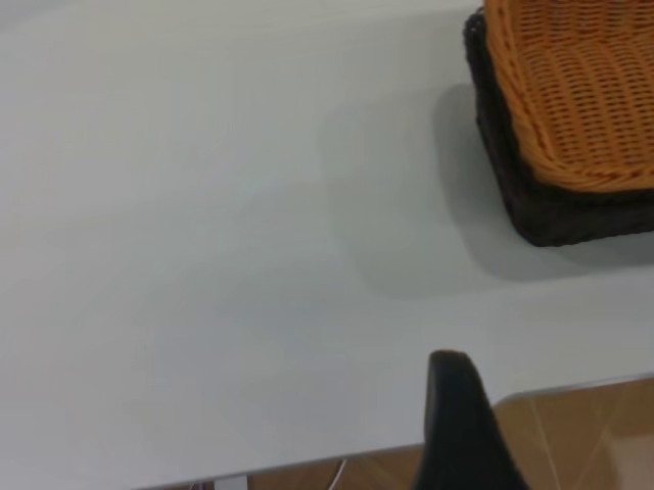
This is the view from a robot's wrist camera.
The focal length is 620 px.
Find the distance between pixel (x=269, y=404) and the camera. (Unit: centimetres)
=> About 46.7 centimetres.
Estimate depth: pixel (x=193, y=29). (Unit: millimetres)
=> About 636 millimetres.
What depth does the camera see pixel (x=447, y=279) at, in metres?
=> About 0.507 metres.
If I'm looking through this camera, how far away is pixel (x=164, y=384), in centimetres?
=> About 47.7 centimetres.
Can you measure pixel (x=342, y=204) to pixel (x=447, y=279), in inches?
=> About 4.3 inches.
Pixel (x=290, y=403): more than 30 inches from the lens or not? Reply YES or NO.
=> NO.
